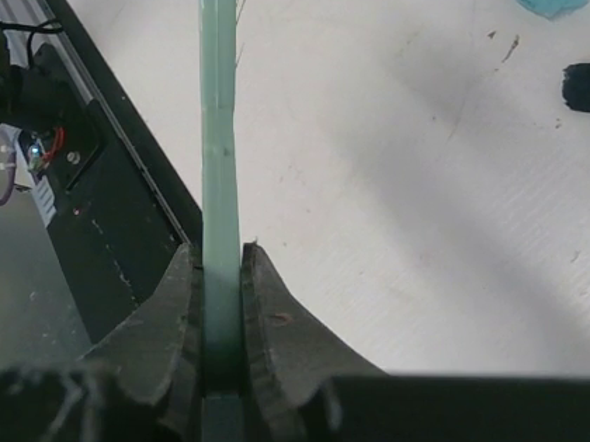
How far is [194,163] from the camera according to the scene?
503 mm

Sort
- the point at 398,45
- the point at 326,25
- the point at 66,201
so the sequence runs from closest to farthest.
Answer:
the point at 398,45
the point at 326,25
the point at 66,201

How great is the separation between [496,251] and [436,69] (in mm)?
123

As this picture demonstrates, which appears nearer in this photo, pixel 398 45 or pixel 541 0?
pixel 541 0

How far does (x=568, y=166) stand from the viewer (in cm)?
34.2

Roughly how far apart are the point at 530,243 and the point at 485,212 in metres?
0.030

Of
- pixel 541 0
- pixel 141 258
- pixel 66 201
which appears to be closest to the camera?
pixel 541 0

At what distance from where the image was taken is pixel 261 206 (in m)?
0.454

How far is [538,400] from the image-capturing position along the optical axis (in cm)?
3.6

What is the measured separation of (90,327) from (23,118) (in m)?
0.230

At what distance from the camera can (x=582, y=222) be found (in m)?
0.333

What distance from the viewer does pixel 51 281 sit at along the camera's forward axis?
1.931ft

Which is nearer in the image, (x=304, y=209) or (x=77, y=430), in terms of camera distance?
(x=77, y=430)

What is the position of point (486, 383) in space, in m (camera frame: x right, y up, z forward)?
(0.011, -0.009, 0.036)

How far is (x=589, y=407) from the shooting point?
0.118 ft

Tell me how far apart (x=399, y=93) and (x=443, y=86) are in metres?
0.029

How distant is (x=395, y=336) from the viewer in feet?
1.244

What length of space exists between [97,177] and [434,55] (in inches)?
13.42

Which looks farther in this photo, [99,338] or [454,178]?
[99,338]

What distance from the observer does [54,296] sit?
0.579 metres

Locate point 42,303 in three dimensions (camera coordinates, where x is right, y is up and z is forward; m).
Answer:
(-0.253, -0.083, 0.590)

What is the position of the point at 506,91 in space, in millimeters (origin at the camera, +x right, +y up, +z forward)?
(123, 77, 367)

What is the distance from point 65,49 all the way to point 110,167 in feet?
0.597
